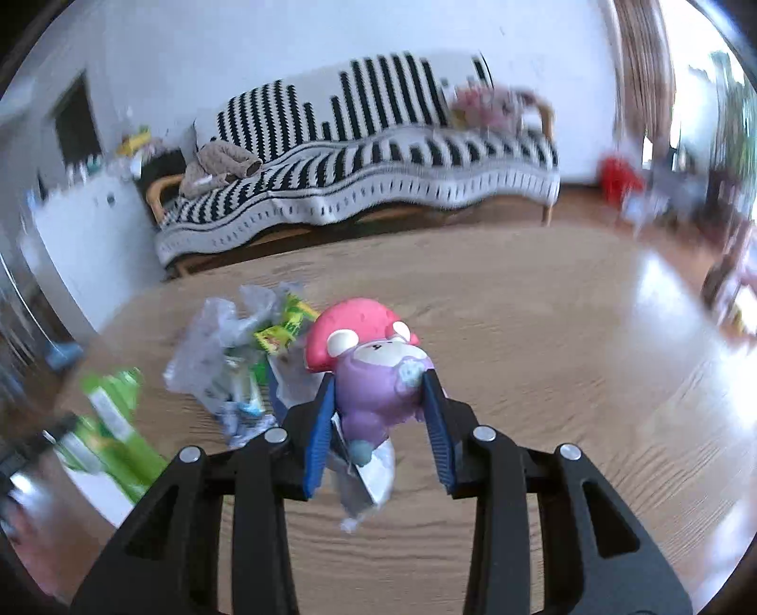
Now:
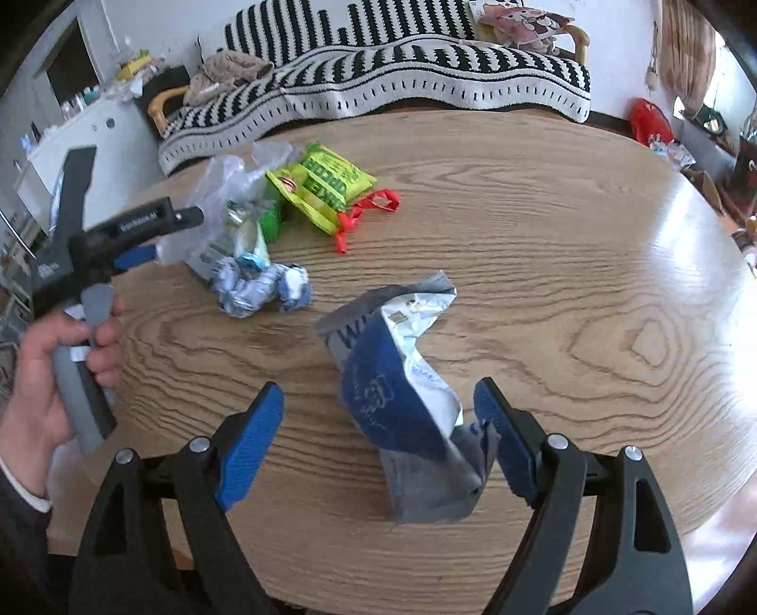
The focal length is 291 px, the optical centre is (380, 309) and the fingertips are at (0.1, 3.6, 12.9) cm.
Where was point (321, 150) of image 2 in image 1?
[299, 309]
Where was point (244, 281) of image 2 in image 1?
[244, 426]
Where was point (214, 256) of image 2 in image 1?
[217, 393]
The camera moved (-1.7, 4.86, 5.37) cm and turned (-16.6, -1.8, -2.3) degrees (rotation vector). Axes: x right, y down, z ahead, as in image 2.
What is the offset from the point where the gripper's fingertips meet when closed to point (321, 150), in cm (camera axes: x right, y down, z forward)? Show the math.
In image 1: (299, 309)
Lens distortion: too large to triangulate
Estimated depth ≈ 21.5 cm
Right of the camera ≈ -5.0 cm
Down from the camera ≈ -13.4 cm
From the fingertips = (right, down, depth) - fingertips = (-5.0, -13.4, 21.5) - (0.1, 3.6, 12.9) = (-5.1, -17.0, 8.6) cm
Is that point where the fingertips would close? no
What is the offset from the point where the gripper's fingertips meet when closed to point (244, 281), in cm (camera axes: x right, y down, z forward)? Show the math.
In image 1: (244, 426)
Lens distortion: too large to triangulate
Estimated depth ≈ 17.8 cm
Right of the camera ≈ -9.0 cm
Down from the camera ≈ -1.9 cm
From the fingertips = (right, down, depth) - fingertips = (-9.0, -1.9, 17.8) - (0.1, 3.6, 12.9) = (-9.1, -5.5, 4.9) cm
Is that point where the fingertips would close? no
